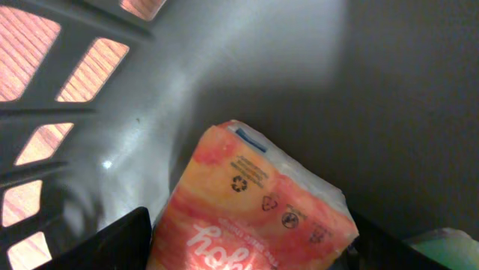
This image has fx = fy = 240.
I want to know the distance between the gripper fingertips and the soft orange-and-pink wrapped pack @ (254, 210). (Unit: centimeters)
3.0
